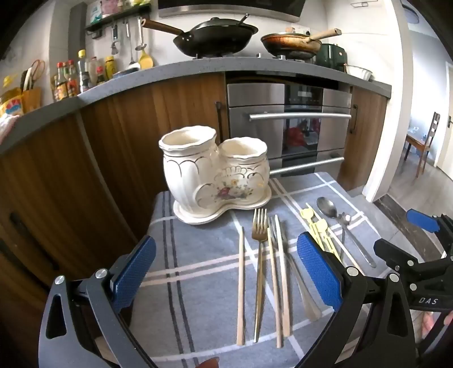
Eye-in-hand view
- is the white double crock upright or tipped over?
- The white double crock is standing upright.
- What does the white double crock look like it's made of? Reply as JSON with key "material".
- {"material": "ceramic"}
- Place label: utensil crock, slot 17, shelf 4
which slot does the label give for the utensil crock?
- slot 17
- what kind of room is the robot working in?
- a kitchen
- Ignore everything else; how wide is the white holder at 215,172? Reply in plain English.
- It's about 165 millimeters across.
- What's the distance to the gold fork at 259,254 from the camera position? Reply in plain English.
- 248 millimeters from the camera.
